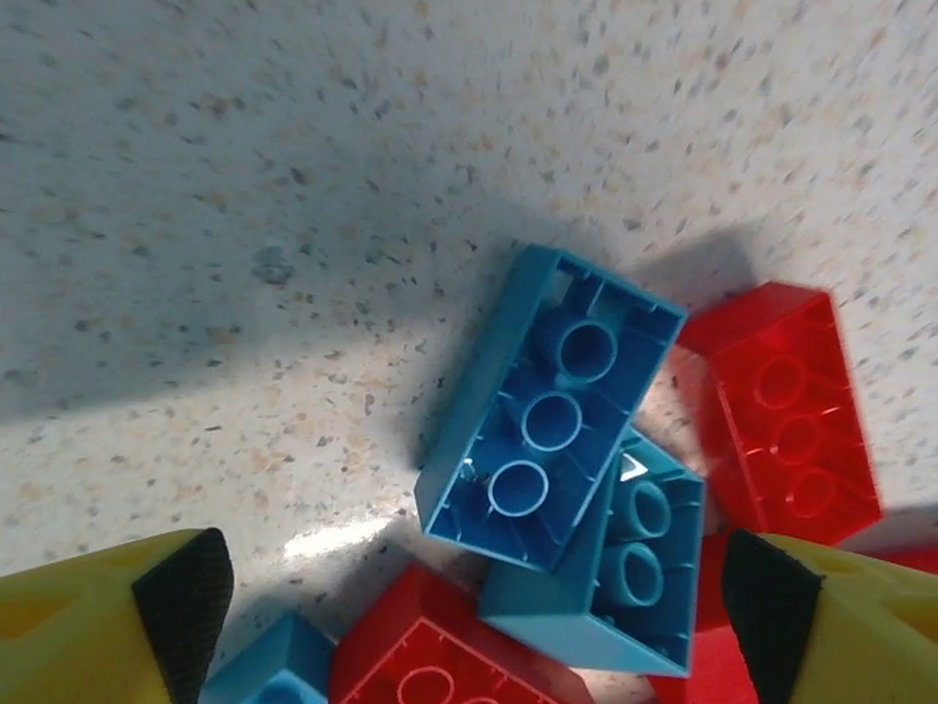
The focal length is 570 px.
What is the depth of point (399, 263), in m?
0.13
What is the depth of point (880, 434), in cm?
16.3
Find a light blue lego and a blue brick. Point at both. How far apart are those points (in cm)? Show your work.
Light blue lego: at (575, 343), depth ≈ 12.0 cm
Blue brick: at (282, 668), depth ≈ 12.4 cm
Gap in the image plane ≈ 9.5 cm
Depth gap = 12.4 − 12.0 = 0.4 cm
Straight-line distance = √(gap in the image plane² + depth gap²) = √(9.5² + 0.4²) = 9.5 cm
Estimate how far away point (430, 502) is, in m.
0.12
